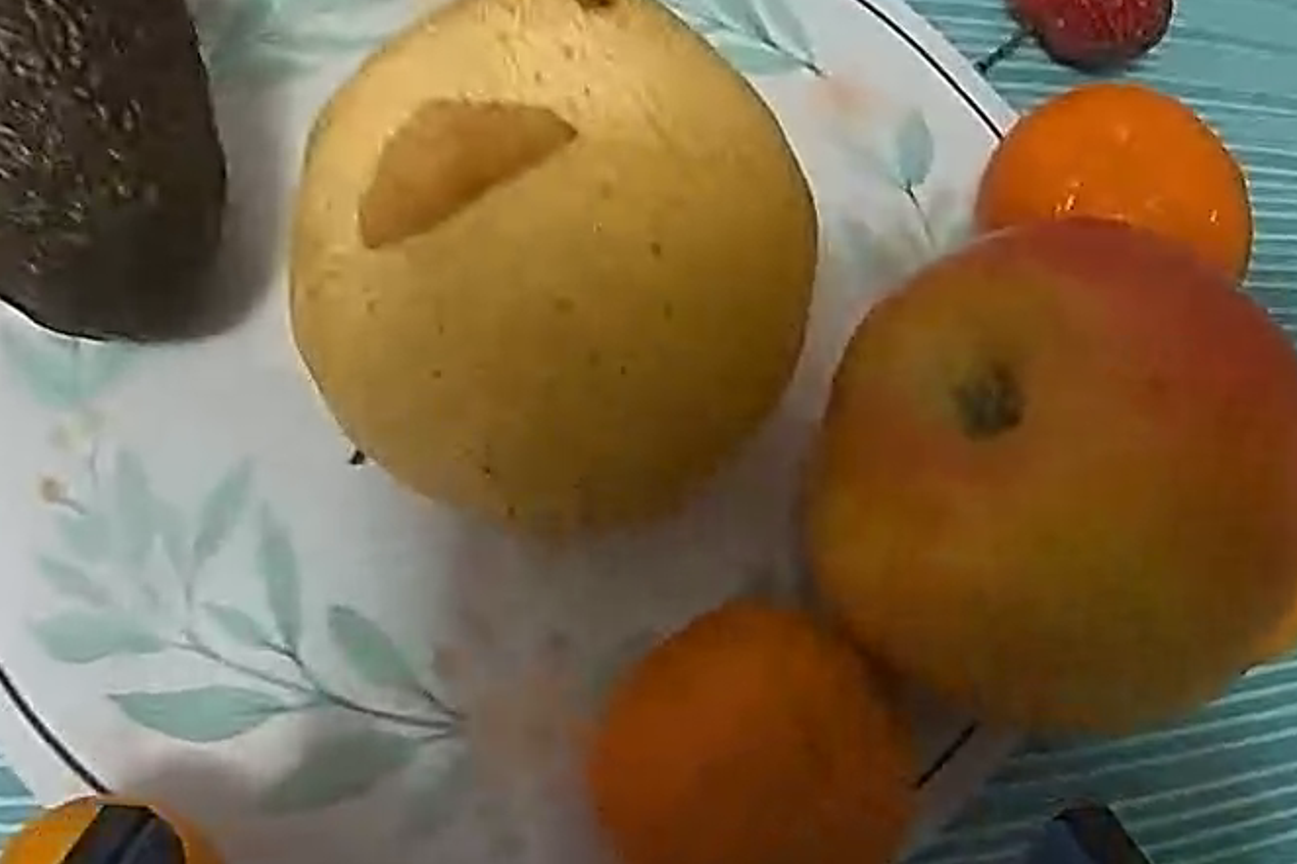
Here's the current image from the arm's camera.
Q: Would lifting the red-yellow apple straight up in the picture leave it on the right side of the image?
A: Yes.
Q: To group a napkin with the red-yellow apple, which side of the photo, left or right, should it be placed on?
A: Right.
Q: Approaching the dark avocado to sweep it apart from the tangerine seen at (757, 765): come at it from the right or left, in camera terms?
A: Right.
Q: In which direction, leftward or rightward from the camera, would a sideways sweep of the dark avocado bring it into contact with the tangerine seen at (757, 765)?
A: Rightward.
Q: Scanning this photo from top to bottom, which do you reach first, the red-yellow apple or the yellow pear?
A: The yellow pear.
